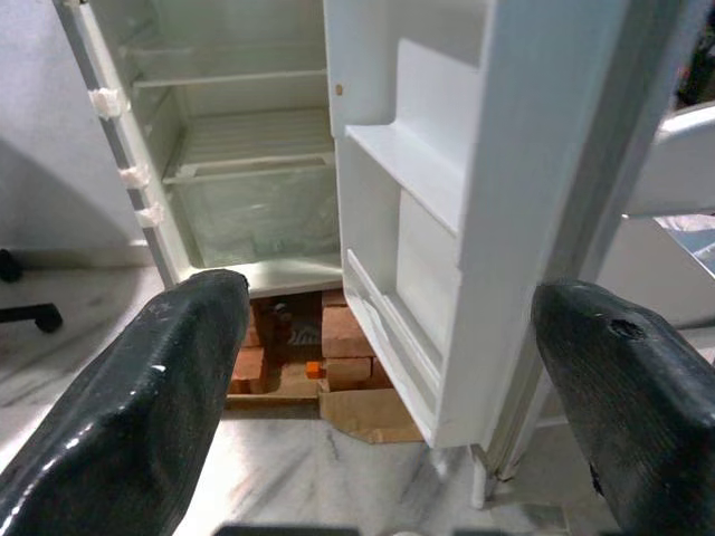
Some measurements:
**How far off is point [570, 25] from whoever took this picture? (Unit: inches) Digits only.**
10.7

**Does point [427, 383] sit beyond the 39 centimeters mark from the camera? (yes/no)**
yes

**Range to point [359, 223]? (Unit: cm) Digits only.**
71.1

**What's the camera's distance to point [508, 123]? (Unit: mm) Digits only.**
319

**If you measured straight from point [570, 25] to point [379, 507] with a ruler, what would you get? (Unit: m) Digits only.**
0.785

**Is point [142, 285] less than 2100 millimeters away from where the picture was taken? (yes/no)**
yes

